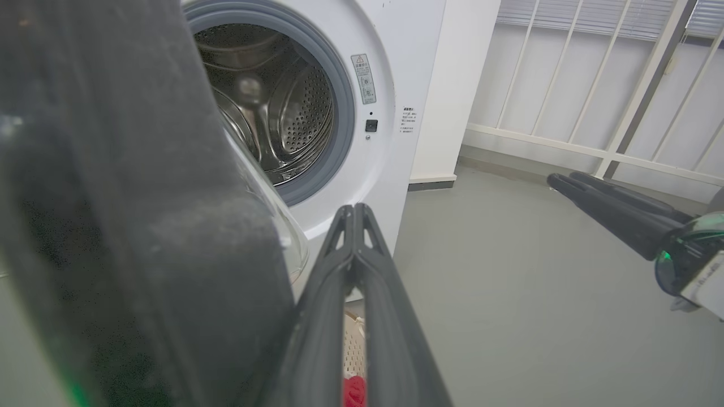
lens-to-spot at pixel (346, 115) distance: 493 mm
the spot at pixel (350, 106) camera depth: 490 mm
the spot at pixel (501, 116) depth (from camera): 1768 mm
est. distance the spot at pixel (501, 116) to the spot at pixel (350, 106): 1622 mm
sensor-to-spot at pixel (225, 85) distance: 739 mm
the spot at pixel (599, 123)–the spot at pixel (225, 85) distance: 2060 mm
